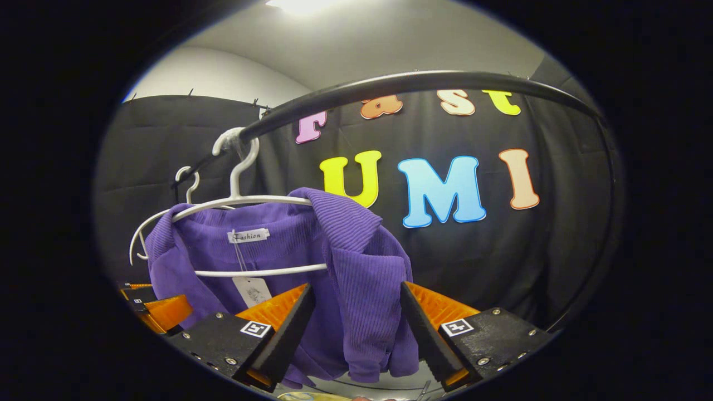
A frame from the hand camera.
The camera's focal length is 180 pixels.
Please verify whether the lens is less than 40 centimetres from pixel (366, 109). No
Pixel (422, 131) vs pixel (325, 73): is the first one nearer the camera? Yes
Find the distance between pixel (325, 73) and pixel (422, 131). (in cm) Don't use digits. Two hundred eighteen centimetres
Distance of pixel (282, 214) from the lens? (in cm) Don't use digits. Twenty-one centimetres
